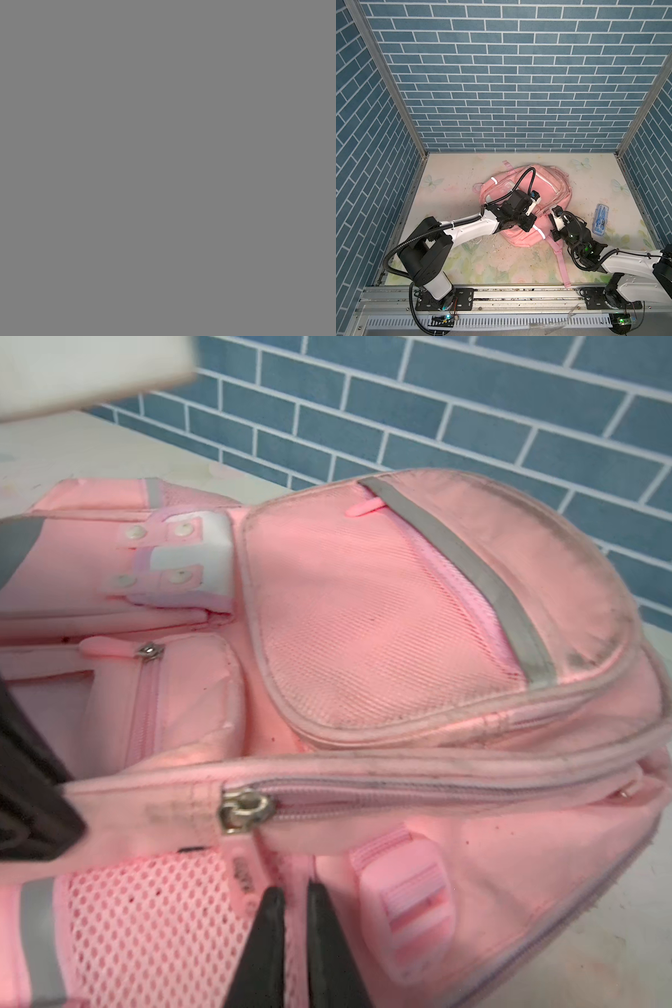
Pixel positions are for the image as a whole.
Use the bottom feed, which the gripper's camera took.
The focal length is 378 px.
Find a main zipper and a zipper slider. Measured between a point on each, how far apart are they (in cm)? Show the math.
Main zipper: at (441, 793), depth ≈ 10.7 cm
Zipper slider: at (242, 810), depth ≈ 9.7 cm
Difference in the image plane ≈ 5.5 cm
Depth difference = 10.7 - 9.7 = 1.0 cm
Distance = √(difference in the image plane² + depth difference²) = √(5.5² + 1.0²) = 5.6 cm
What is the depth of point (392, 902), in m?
0.103
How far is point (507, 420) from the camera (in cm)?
40.5
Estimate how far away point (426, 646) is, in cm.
15.1
